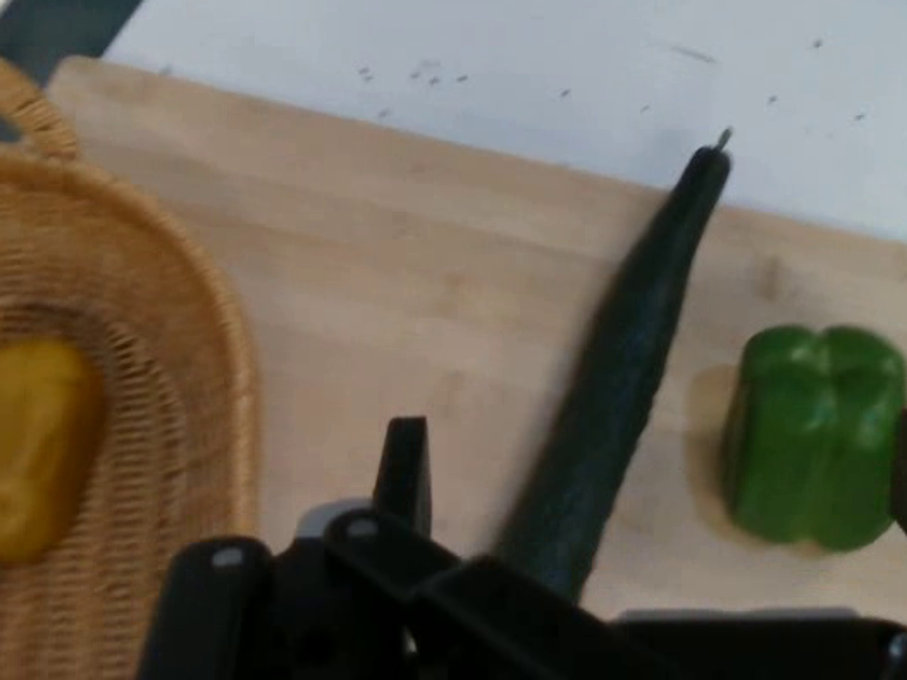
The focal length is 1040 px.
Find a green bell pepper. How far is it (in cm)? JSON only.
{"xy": [813, 436], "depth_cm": 38.5}
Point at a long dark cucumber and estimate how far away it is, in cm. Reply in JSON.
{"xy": [627, 353], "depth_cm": 44.3}
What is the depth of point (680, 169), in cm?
53.6
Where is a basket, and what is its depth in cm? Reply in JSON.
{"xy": [136, 302], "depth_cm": 47.8}
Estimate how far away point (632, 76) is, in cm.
56.3
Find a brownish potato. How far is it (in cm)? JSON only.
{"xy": [16, 450], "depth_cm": 41.1}
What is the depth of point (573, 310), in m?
0.488
